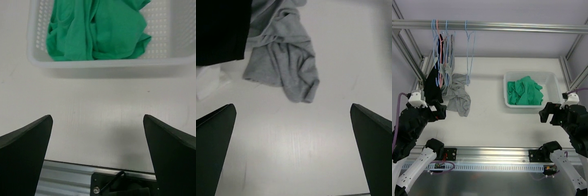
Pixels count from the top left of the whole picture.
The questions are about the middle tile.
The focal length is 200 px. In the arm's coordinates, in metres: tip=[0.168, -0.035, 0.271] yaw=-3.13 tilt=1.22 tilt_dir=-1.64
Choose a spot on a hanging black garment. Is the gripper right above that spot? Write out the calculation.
Hanging black garment: pixel (207, 10)
Spot straight below the gripper: (265, 135)
Offset right in the picture ≈ -0.102 m
Offset up in the picture ≈ 0.159 m
Picture right, in the arm's axes = (cos(yaw), sin(yaw)) = (cos(-3.13), sin(-3.13)) = (-1.000, -0.012)
Picture up, in the arm's axes = (-sin(yaw), cos(yaw)) = (0.012, -1.000)
Move = offset right × picture right + offset up × picture up = -0.102 × (-1.000, -0.012) + 0.159 × (0.012, -1.000) = (0.104, -0.158) m
Target = tip + move = (0.168, -0.035) + (0.104, -0.158) = (0.272, -0.193) m
Length of the move = √(0.104² + (-0.158)²) = 0.189 m
Lined up (within 0.02 m)? 0.189 ≥ 0.02, so no
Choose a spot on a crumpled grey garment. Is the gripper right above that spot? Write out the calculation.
Crumpled grey garment: pixel (288, 64)
Spot straight below the gripper: (265, 135)
Offset right in the picture ≈ 0.040 m
Offset up in the picture ≈ 0.147 m
Picture right, in the arm's axes = (cos(yaw), sin(yaw)) = (cos(-3.13), sin(-3.13)) = (-1.000, -0.012)
Picture up, in the arm's axes = (-sin(yaw), cos(yaw)) = (0.012, -1.000)
Move = offset right × picture right + offset up × picture up = 0.040 × (-1.000, -0.012) + 0.147 × (0.012, -1.000) = (-0.038, -0.147) m
Target = tip + move = (0.168, -0.035) + (-0.038, -0.147) = (0.130, -0.182) m
Length of the move = √((-0.038)² + (-0.147)²) = 0.152 m
Lined up (within 0.02 m)? 0.152 ≥ 0.02, so no
